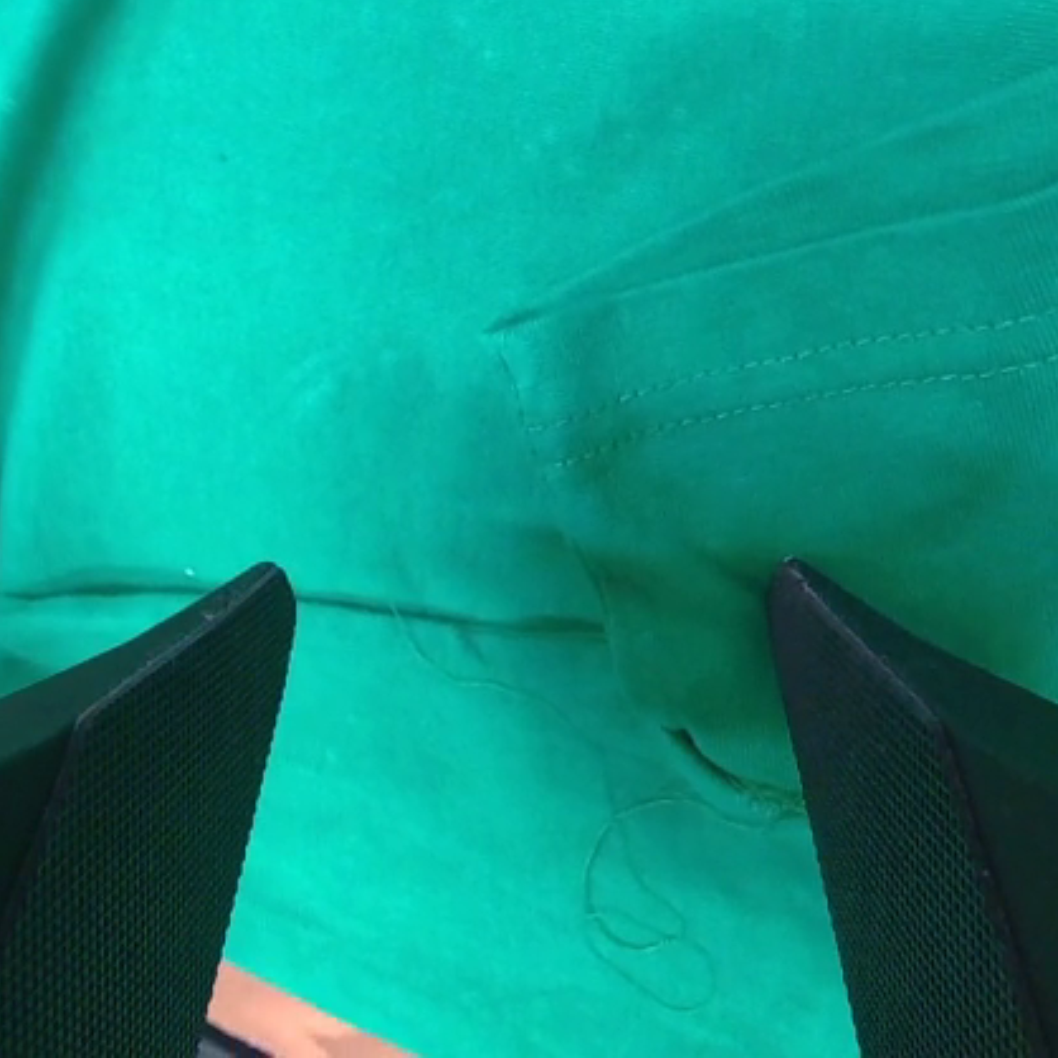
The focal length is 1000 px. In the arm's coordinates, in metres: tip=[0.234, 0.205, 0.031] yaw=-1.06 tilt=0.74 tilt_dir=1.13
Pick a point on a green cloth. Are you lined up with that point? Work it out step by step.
Green cloth: pixel (512, 241)
Spot straight below the gripper: (568, 555)
Gap right in the picture ≈ -0.009 m
Gap up in the picture ≈ 0.049 m
Picture right, in the arm's axes = (cos(yaw), sin(yaw)) = (cos(-1.06), sin(-1.06)) = (0.489, -0.872)
Picture up, in the arm's axes = (-sin(yaw), cos(yaw)) = (0.872, 0.489)
Move = gap right × picture right + gap up × picture up = -0.009 × (0.489, -0.872) + 0.049 × (0.872, 0.489) = (0.038, 0.032) m
New position = tip + move = (0.234, 0.205) + (0.038, 0.032) = (0.272, 0.237) m
Distance to move = √(0.038² + 0.032²) = 0.050 m
Lined up (within 0.02 m)? 0.050 ≥ 0.02, so no
